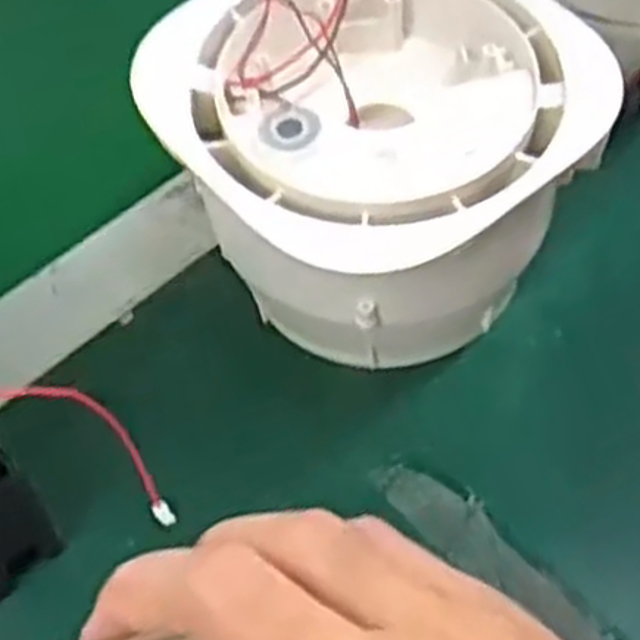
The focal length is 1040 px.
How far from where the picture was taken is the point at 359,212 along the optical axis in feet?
1.04

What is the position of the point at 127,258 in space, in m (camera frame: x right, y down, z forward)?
(-0.076, -0.025, 0.427)

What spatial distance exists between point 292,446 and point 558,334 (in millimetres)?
111

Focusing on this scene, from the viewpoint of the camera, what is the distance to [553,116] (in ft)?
1.08

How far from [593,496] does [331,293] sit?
0.385 feet

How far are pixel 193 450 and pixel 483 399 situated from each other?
10.4 centimetres

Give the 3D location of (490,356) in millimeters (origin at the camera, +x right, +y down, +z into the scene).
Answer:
(65, 14, 393)

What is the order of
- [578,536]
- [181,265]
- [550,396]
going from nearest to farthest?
[578,536] → [550,396] → [181,265]

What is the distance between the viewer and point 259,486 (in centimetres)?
36.9

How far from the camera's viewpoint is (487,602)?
0.746 ft

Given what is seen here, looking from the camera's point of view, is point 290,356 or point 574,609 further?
point 290,356

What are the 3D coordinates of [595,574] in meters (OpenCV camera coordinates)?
(0.091, 0.084, 0.342)

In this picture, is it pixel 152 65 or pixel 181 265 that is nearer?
pixel 152 65

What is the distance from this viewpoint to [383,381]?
0.39 meters

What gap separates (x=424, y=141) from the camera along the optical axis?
32.9 centimetres

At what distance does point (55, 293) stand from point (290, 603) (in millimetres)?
239

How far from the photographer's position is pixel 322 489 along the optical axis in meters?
0.37

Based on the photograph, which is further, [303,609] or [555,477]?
[555,477]

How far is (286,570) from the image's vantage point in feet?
0.73

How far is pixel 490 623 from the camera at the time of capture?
0.724 ft

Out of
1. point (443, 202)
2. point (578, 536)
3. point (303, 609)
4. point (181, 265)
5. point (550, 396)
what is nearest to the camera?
point (303, 609)

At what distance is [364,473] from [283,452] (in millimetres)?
30

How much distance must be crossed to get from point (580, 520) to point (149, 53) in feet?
0.70
